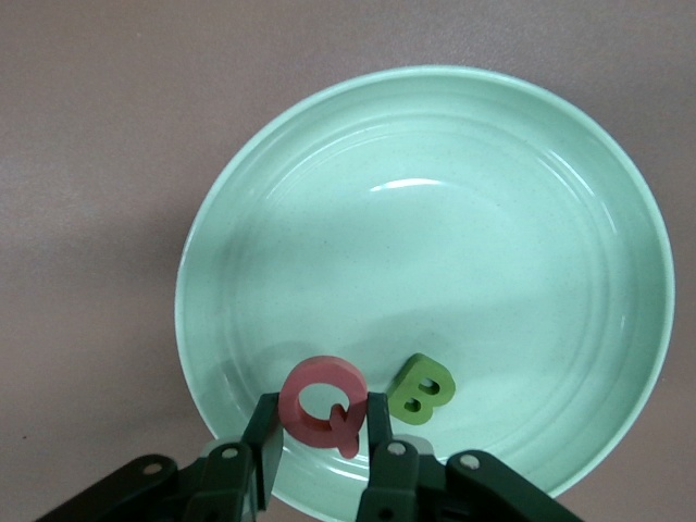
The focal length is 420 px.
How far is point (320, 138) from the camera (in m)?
0.166
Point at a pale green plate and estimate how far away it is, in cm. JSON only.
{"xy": [443, 212], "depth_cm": 17.9}
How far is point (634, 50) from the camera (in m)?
0.168
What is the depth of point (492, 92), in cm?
15.1
